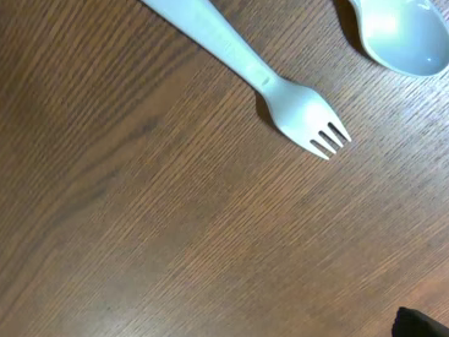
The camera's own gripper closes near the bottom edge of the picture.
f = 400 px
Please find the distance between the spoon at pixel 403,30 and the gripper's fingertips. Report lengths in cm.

The spoon at pixel 403,30 is 17.6 cm away.

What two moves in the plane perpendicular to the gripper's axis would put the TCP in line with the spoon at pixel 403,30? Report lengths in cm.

It's 10.4 cm to the right and 6.2 cm up in the gripper's frame.

